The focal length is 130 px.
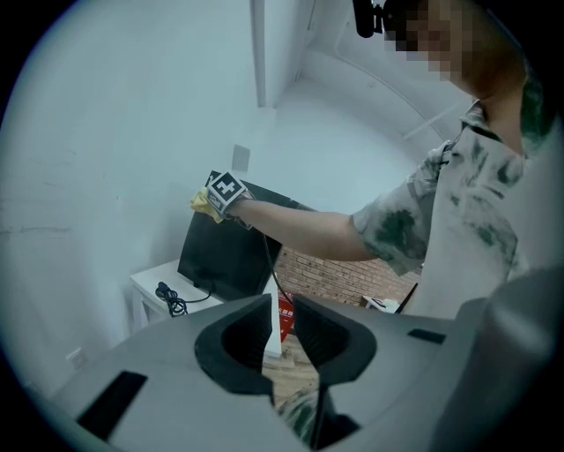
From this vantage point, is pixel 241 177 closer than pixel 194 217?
No

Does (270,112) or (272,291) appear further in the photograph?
(270,112)

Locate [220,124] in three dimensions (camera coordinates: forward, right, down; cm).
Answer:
(68.4, -39.2, -65.9)

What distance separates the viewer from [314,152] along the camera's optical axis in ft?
3.94

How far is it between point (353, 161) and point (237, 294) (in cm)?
152.9

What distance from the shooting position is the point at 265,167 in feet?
3.86

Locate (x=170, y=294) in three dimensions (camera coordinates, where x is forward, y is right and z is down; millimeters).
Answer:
(343, -376, 228)

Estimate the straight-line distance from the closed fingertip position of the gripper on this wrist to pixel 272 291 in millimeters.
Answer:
735

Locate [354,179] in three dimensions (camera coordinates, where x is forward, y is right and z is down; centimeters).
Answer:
(123.0, 74.8, -48.7)

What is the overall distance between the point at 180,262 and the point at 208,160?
64.2 cm

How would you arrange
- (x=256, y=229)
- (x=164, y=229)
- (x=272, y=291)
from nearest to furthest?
(x=256, y=229)
(x=164, y=229)
(x=272, y=291)

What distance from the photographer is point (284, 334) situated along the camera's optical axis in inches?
45.94

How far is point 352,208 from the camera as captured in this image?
4.058 feet

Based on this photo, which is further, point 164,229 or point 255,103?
point 255,103

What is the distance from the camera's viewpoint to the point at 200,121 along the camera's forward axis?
50.9 cm

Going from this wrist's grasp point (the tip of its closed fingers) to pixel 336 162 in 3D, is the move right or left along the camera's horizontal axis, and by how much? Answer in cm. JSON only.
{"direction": "right", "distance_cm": 53.9}

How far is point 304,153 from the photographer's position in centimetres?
119.4

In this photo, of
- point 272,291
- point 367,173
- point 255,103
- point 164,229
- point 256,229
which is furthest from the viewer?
point 367,173

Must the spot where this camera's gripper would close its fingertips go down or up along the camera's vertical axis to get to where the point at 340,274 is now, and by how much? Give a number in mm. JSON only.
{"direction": "down", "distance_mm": 482}

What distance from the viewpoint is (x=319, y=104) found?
1.20 metres

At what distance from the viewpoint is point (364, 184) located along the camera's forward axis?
123.9 centimetres

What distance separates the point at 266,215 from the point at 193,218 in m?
0.38

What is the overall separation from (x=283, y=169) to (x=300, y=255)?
876 mm

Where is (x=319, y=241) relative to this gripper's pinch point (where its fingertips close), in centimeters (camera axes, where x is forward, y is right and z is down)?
(14.1, 6.4, -2.5)

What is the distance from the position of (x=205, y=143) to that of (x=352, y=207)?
132.6 centimetres

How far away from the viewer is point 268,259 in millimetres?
447

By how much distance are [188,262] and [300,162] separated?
119.1 cm
